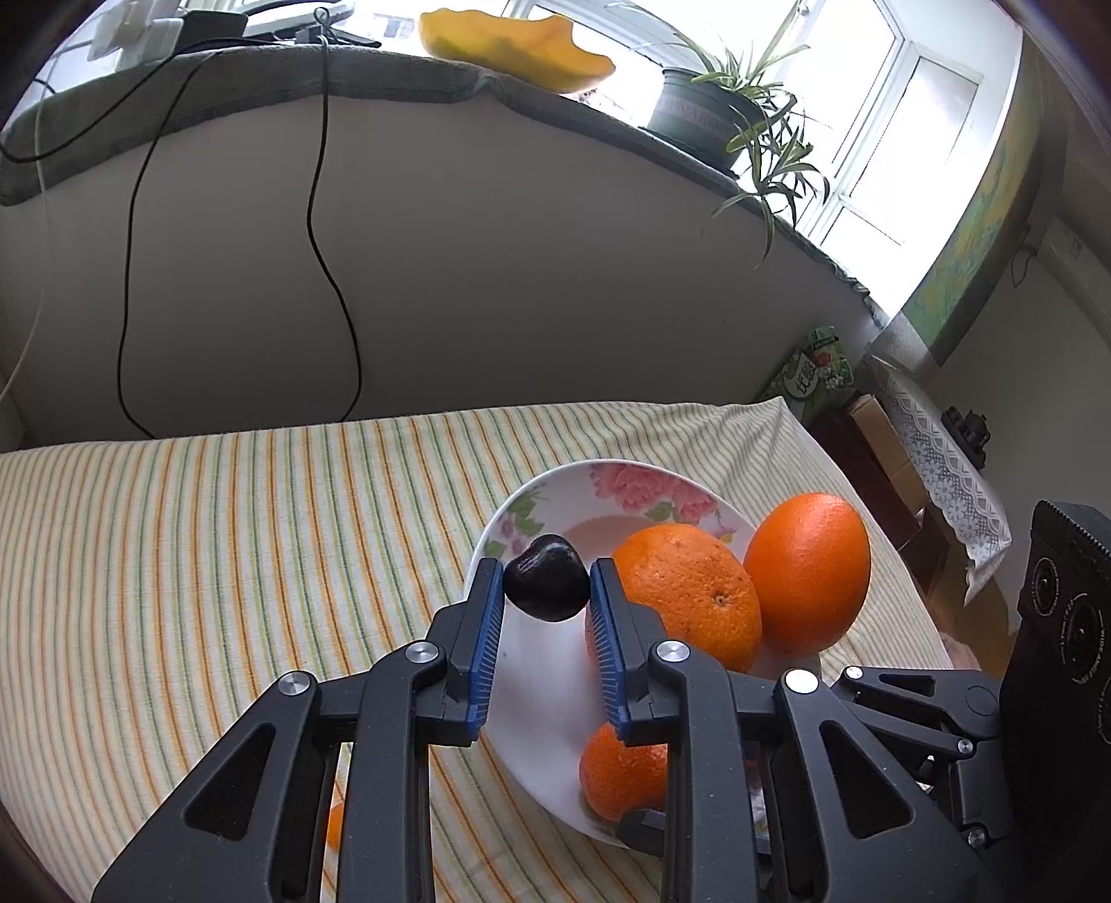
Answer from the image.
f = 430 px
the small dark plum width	0.023 m
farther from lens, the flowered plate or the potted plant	the potted plant
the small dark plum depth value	0.115 m
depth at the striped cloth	0.138 m
